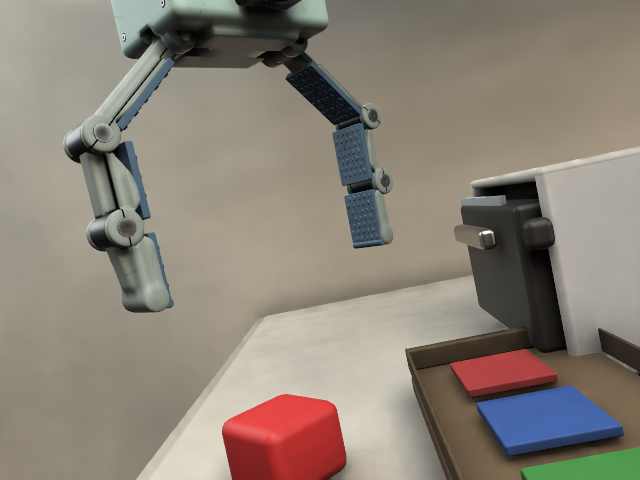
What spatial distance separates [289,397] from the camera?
0.33 metres

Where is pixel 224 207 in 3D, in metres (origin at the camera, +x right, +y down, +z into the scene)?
(-0.147, -0.050, 0.888)

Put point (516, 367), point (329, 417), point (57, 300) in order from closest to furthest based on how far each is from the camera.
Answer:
1. point (329, 417)
2. point (516, 367)
3. point (57, 300)

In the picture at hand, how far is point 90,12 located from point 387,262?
59.3 centimetres

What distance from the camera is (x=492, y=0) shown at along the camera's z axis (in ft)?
2.80

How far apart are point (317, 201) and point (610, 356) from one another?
0.57 m

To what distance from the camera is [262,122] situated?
0.88 meters

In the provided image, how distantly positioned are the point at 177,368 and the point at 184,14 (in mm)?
740

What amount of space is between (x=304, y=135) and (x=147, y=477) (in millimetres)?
603

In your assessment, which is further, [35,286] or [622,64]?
[35,286]

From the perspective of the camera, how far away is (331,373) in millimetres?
506

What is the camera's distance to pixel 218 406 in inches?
18.83

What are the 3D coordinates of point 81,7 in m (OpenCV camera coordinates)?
(-0.364, -0.355, 0.879)

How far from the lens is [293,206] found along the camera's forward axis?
88.3 centimetres

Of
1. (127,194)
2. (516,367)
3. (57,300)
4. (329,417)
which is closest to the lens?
(127,194)

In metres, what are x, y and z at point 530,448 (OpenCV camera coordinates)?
(0.089, 0.089, 0.244)

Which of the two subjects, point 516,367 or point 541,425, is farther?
point 516,367

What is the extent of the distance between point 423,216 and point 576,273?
0.52 metres

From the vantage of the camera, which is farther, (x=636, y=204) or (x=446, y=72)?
(x=446, y=72)

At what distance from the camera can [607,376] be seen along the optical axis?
1.044 feet

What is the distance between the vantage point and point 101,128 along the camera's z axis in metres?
0.24

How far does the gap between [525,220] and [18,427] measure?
2.905 ft

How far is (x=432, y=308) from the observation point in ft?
2.26
